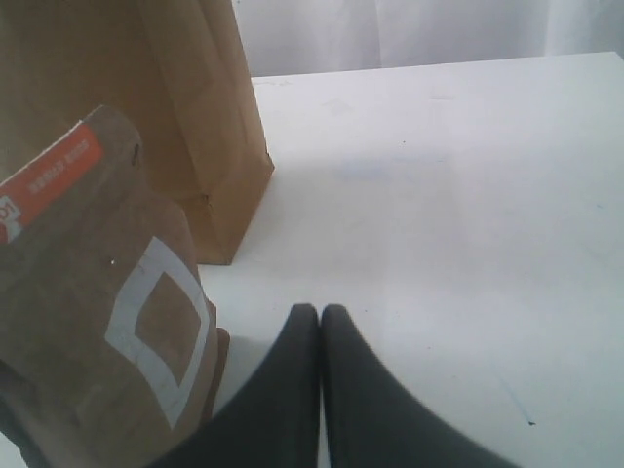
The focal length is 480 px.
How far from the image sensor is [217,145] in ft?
1.18

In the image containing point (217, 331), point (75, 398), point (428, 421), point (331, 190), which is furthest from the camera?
point (331, 190)

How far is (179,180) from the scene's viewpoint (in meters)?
0.34

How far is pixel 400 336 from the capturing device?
0.31 meters

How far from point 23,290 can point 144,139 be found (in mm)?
169

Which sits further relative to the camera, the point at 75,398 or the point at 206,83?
the point at 206,83

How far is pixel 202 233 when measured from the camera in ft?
1.22

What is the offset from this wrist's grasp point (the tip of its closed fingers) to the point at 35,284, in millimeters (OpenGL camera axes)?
(-98, 9, -49)

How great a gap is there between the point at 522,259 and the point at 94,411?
0.30 m

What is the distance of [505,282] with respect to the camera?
0.34 metres

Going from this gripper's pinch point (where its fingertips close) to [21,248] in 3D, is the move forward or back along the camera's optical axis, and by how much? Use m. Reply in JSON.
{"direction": "forward", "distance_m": 0.046}

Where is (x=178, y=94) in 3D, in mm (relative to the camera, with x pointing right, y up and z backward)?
(-83, 75, -305)

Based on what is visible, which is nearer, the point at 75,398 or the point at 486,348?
the point at 75,398

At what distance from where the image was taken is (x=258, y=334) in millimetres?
328

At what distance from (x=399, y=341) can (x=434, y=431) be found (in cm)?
25.3

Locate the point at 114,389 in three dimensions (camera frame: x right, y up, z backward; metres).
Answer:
(-0.078, -0.070, -0.192)

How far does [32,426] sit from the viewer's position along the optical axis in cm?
17.0

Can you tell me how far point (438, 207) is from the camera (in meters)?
0.42

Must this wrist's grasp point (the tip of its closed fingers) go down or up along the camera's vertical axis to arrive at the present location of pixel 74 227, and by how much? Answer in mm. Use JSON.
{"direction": "up", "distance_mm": 28}

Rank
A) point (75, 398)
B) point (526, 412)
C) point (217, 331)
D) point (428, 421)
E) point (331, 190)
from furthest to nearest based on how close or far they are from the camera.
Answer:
1. point (331, 190)
2. point (217, 331)
3. point (526, 412)
4. point (75, 398)
5. point (428, 421)

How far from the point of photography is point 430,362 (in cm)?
29.5

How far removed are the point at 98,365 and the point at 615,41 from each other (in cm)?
77.9

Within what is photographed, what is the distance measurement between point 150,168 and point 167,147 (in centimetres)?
2.2

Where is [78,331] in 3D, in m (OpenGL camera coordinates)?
(-0.087, -0.045, -0.182)

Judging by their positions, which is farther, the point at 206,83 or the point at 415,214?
the point at 415,214

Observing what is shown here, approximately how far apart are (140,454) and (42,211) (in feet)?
0.36

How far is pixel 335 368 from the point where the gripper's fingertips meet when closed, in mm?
34
